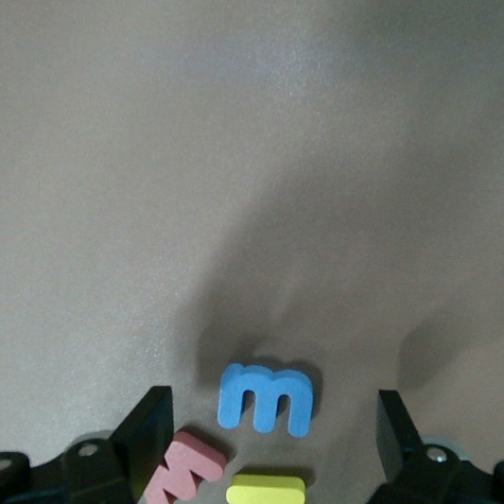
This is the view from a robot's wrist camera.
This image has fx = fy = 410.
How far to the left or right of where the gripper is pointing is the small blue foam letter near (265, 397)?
0.1 in to the left

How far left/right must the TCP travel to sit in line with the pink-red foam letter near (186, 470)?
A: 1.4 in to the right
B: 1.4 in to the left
B: 1.4 in to the left

